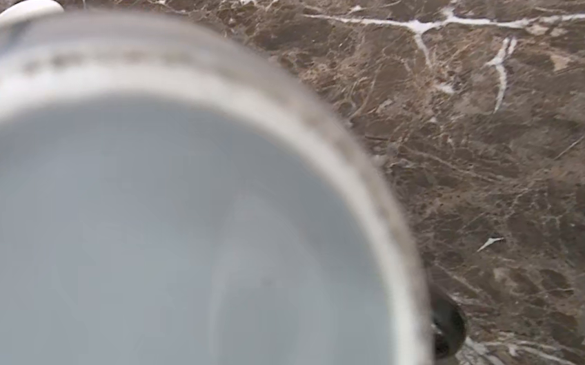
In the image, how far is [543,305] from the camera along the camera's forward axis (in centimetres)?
33.2

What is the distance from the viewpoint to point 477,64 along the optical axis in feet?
1.419

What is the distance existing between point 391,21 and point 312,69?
0.080 meters

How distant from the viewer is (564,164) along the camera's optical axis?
38.3cm

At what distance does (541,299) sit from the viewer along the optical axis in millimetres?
334

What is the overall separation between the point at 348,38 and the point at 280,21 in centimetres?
6.7

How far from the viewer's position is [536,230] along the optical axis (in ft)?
1.172

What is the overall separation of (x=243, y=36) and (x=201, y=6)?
6.7cm

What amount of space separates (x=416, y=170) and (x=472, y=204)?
0.142 feet

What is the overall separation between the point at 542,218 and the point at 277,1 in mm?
290

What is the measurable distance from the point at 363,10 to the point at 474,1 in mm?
87

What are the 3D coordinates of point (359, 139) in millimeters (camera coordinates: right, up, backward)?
(47, 30, -401)

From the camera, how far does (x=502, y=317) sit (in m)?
0.328

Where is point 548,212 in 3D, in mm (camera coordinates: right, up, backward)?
(161, -22, -364)

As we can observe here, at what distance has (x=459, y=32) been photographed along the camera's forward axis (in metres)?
0.451

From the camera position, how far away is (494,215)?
36.4 cm

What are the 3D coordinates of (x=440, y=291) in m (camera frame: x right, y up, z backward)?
(0.091, -0.069, -0.336)

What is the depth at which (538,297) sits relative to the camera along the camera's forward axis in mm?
334
